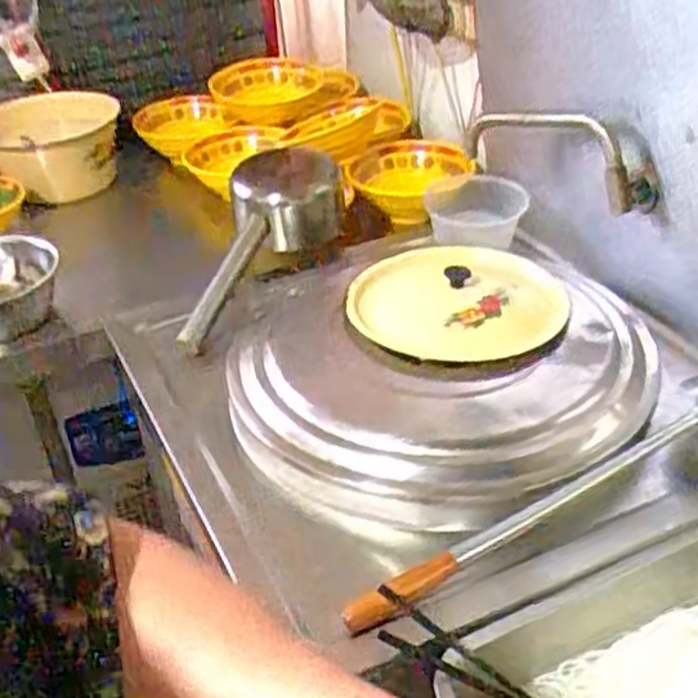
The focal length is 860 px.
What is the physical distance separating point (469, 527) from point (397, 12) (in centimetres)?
99.1

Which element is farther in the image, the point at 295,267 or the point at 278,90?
the point at 278,90

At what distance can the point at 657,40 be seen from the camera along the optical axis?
3.168 ft

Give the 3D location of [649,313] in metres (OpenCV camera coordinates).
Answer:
(0.395, -0.044, 1.147)

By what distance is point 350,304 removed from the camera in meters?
1.039

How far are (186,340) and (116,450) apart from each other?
29.7cm

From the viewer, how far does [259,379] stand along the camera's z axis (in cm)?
100.5

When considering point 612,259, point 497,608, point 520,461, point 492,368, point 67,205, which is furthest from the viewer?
point 67,205

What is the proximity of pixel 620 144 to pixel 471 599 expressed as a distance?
1.885ft

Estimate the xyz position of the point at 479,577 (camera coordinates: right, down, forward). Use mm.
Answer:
(122, 215, 791)

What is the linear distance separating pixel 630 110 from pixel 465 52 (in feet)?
1.407

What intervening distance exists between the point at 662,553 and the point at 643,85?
0.522 metres

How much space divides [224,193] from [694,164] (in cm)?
76.3

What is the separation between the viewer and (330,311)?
1.101 meters

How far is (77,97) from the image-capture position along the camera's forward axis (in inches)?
58.48

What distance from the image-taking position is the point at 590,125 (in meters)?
1.037

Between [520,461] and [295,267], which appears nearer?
[520,461]

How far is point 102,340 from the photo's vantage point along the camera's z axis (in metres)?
1.161

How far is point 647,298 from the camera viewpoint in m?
1.137

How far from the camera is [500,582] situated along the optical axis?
2.550ft

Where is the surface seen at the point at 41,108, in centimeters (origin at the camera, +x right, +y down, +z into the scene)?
(-50.8, -39.3, 146.1)

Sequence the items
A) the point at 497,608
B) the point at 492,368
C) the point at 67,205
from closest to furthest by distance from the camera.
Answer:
the point at 497,608
the point at 492,368
the point at 67,205

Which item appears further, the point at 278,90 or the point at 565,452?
the point at 278,90
